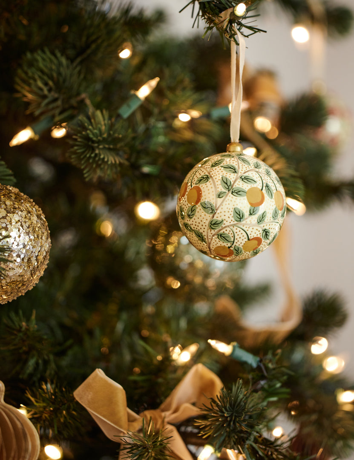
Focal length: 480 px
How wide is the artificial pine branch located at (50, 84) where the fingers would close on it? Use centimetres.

approx. 6.3 cm

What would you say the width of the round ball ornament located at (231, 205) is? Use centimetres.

approx. 7.5 cm

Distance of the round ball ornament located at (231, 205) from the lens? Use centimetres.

approx. 32.7 cm

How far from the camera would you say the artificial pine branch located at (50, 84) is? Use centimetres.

approx. 39.1 cm

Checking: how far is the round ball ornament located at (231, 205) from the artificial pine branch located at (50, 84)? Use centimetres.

approx. 18.5 cm

